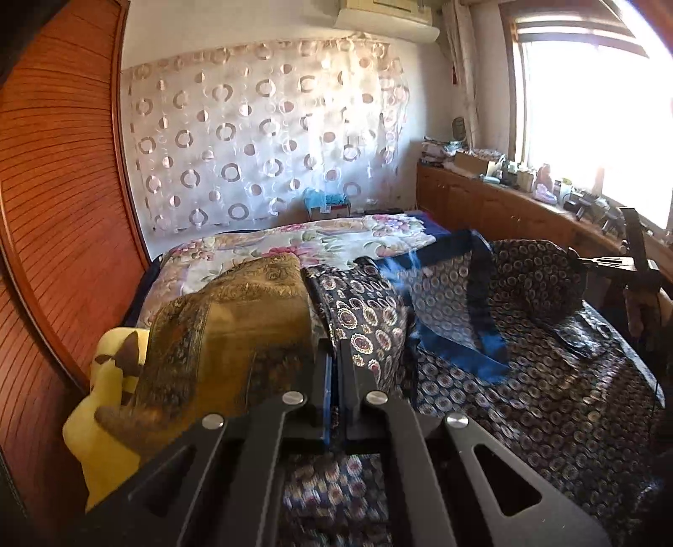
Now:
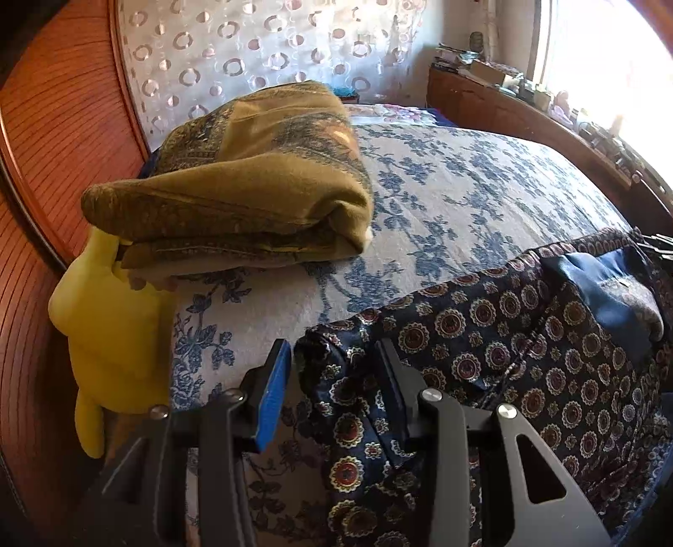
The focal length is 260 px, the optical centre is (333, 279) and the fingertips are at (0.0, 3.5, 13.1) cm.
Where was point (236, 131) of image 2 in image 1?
[211, 354]
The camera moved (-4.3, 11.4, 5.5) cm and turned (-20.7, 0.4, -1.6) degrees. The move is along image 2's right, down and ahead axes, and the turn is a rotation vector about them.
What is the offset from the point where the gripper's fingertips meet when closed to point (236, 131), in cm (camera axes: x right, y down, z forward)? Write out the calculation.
Match in image 1: (211, 354)
Lens distortion: too large to triangulate
Depth ≈ 17.8 cm
Right of the camera ≈ -8.1 cm
Down from the camera ≈ -12.2 cm
Offset = (right, down, depth) - fingertips = (-8.1, -12.2, 17.8) - (0.0, 3.5, 13.1) = (-8.1, -15.7, 4.7) cm
Is that point where the fingertips would close? no
